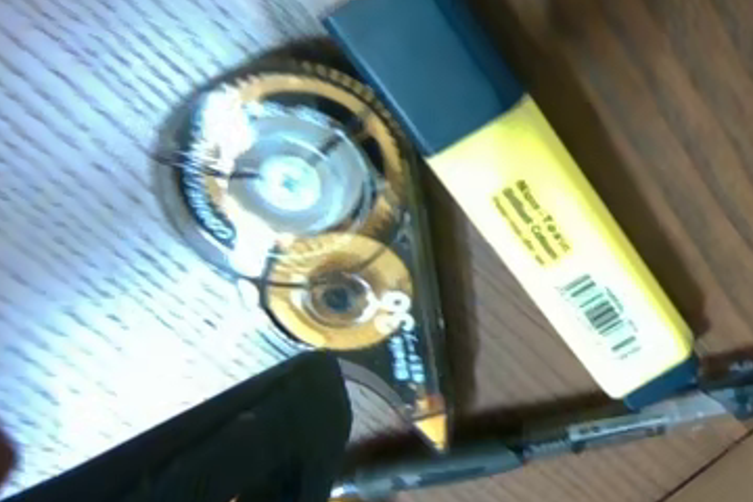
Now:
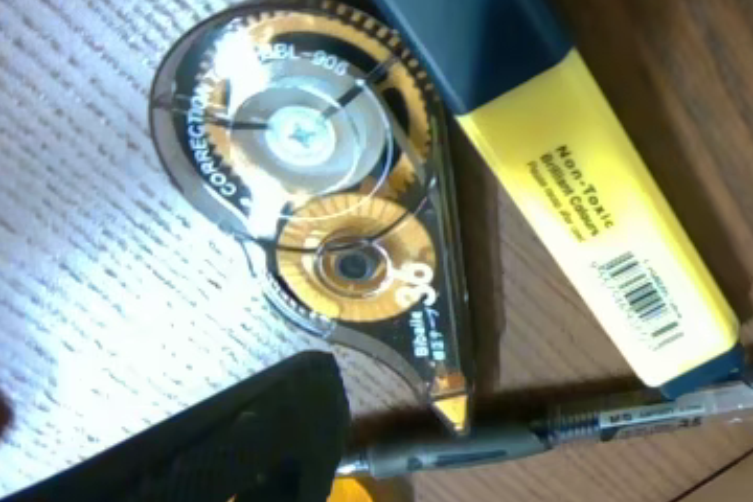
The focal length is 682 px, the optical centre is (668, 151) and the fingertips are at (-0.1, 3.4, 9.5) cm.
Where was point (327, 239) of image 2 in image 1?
[312, 274]
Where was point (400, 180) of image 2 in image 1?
[377, 219]
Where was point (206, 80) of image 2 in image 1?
[201, 136]
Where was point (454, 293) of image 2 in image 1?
[431, 320]
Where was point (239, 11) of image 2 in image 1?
[230, 75]
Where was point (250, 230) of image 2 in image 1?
[243, 269]
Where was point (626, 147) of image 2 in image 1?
[579, 179]
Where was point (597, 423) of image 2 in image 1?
[568, 436]
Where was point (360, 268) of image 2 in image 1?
[343, 300]
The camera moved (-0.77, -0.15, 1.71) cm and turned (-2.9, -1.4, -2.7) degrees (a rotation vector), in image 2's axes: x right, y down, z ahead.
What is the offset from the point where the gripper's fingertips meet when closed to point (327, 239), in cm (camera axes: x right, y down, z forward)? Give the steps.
In image 1: (312, 274)
Lens distortion: small
Without the rotation = (312, 274) rotated by (2.9, 1.4, 2.7) degrees = (331, 221)
Disparity in y = 221 - 239 = -18 px
Pixels from centre = 221 - 151 = 70 px
Depth = (focal length · move down - pixels from centre · move ahead) / disparity = (682 · (-0.15) - 70 · 1.71) / (-18) = (-102.3 - 119.7) / (-18) = -222 / (-18) = 12.3 cm
Right of the camera = (x - centre x) · depth / focal length = (327 - 668) · 12.3 / 682 = -6.2 cm
Down from the camera = (y - centre y) · depth / focal length = (239 - 151) · 12.3 / 682 = 1.6 cm
Offset = (right, down, depth) - fingertips = (-6.2, 1.6, 12.3) - (-0.1, 3.4, 9.5) = (-6.1, -1.8, 2.8) cm
Is that point where the fingertips would close? no
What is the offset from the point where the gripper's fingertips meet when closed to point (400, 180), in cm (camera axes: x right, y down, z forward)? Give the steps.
In image 1: (377, 219)
Lens distortion: small
Without the rotation = (377, 219) rotated by (2.9, 1.4, 2.7) degrees = (395, 171)
Disparity in y = 171 - 180 = -9 px, too small to triangulate
Depth ≈ 12.6 cm
Right of the camera = (x - centre x) · depth / focal length = (400 - 668) · 12.6 / 682 = -5.0 cm
Down from the camera = (y - centre y) · depth / focal length = (180 - 151) · 12.6 / 682 = 0.5 cm
Offset = (right, down, depth) - fingertips = (-5.0, 0.5, 12.6) - (-0.1, 3.4, 9.5) = (-4.9, -2.9, 3.1) cm
Is that point where the fingertips would close? no
